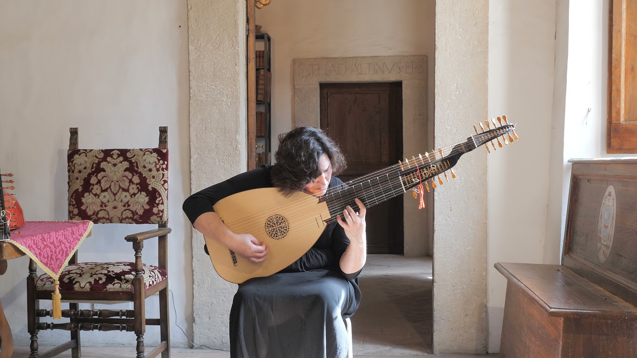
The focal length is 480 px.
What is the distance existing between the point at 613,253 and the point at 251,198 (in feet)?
4.46

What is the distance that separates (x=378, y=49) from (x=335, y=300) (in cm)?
444

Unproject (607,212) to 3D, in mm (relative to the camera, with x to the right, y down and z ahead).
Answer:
(1124, 128, 1883)

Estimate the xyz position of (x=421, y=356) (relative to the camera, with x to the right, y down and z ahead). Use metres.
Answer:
(0.55, 0.96, 2.61)

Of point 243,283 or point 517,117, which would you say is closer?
point 243,283

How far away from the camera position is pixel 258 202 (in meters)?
1.74

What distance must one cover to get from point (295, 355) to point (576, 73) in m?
1.90

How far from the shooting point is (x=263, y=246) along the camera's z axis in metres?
1.68

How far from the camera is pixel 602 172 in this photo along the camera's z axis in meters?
1.95

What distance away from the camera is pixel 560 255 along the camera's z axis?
2.34 m

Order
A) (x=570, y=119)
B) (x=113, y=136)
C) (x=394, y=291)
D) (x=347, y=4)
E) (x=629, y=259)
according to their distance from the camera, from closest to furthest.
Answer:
(x=629, y=259) < (x=570, y=119) < (x=113, y=136) < (x=394, y=291) < (x=347, y=4)

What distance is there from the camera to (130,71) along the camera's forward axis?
281 cm

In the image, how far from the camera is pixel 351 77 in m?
5.51

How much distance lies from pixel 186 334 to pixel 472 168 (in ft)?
6.10

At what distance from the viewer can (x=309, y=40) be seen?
5.55 m

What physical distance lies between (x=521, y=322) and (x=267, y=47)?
14.2 feet

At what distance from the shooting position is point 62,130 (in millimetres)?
2863

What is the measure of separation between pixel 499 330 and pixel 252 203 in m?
1.66

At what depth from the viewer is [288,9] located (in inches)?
220

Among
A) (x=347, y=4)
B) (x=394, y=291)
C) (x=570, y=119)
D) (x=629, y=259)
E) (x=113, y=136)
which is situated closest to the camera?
(x=629, y=259)

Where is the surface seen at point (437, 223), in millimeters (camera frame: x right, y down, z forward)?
(639, 242, 2609)

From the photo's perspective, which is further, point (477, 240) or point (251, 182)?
point (477, 240)

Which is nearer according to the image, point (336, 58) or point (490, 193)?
point (490, 193)
